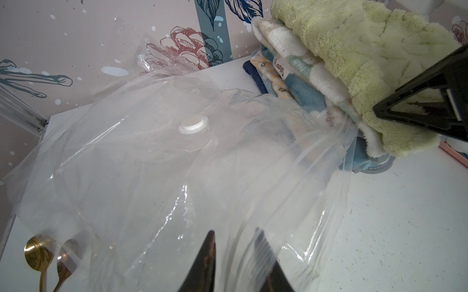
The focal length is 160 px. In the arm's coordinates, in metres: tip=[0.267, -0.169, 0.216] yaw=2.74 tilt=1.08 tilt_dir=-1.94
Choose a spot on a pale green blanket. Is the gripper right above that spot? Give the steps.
Pale green blanket: at (376, 46)
Where the gripper would land: (241, 253)
Offset right in the image ≈ 0.223 m
Offset up in the image ≈ 0.247 m
Image right, in the arm's axes = (cos(yaw), sin(yaw)) = (cos(2.74), sin(2.74)) = (-0.920, 0.391)
Image up, in the arm's axes = (-sin(yaw), cos(yaw)) = (-0.391, -0.920)
Move = offset right × image right + offset up × image up = 0.223 × (-0.920, 0.391) + 0.247 × (-0.391, -0.920) = (-0.302, -0.140) m
New position = tip + move = (0.267, -0.169) + (-0.302, -0.140) = (-0.035, -0.309) m
Distance to move = √((-0.302)² + (-0.140)²) = 0.333 m
Lined up (within 0.02 m)? 0.333 ≥ 0.02, so no
